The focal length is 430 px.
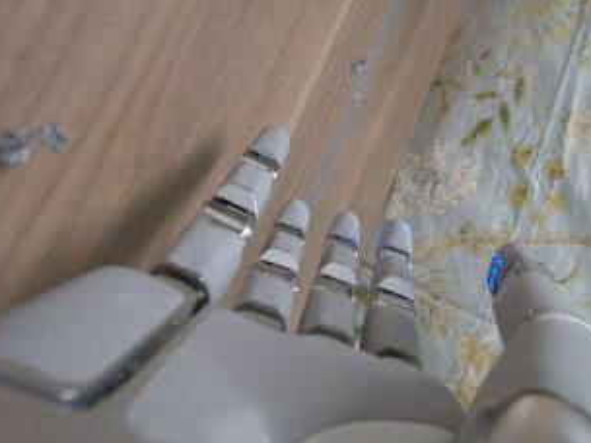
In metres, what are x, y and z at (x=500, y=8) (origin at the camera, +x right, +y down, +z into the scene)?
(0.288, -0.275, 0.577)

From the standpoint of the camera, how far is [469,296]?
1.664ft

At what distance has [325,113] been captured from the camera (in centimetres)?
29.8

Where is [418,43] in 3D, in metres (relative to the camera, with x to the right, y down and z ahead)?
(0.137, -0.179, 0.464)

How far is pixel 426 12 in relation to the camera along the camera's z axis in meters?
0.446

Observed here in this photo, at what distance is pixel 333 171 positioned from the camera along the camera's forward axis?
13.79 inches

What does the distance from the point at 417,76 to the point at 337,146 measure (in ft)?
0.752

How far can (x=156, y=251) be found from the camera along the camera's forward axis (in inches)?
7.45

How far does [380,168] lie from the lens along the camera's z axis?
0.485 metres

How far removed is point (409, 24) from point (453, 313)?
1.023 ft

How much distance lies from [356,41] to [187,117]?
0.564ft

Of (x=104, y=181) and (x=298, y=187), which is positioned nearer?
(x=104, y=181)

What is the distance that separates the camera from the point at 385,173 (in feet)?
1.737

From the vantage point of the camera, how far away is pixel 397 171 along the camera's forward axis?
579 millimetres

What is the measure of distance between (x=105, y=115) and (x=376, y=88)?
27.6 cm

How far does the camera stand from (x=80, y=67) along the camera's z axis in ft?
0.437

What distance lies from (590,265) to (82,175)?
52.3 cm

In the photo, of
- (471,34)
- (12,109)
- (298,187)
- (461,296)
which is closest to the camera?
(12,109)

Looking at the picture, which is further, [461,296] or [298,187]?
[461,296]

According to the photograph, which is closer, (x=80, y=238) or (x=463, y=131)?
(x=80, y=238)

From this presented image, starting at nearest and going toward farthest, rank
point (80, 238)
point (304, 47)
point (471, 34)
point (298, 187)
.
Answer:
1. point (80, 238)
2. point (304, 47)
3. point (298, 187)
4. point (471, 34)

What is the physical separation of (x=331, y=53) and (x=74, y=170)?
0.587ft

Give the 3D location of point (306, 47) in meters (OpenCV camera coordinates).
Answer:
(0.008, -0.088, 0.242)
